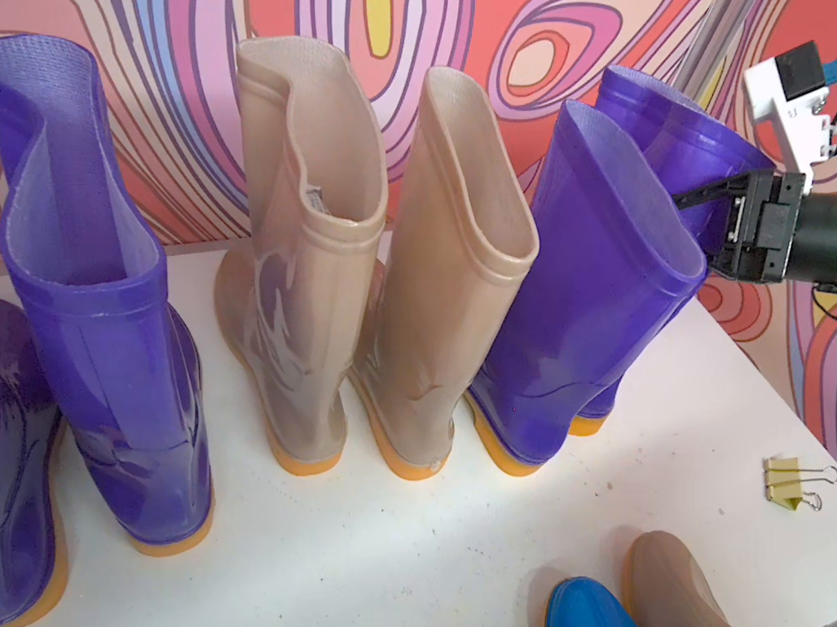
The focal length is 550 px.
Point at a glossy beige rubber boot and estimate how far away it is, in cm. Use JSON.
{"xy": [291, 288], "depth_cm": 29.7}
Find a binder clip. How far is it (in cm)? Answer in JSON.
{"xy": [786, 475], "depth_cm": 61.6}
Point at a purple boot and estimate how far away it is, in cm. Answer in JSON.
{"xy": [128, 404], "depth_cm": 23.9}
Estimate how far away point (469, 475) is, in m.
0.51
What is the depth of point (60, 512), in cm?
38.9
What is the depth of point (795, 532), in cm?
58.8
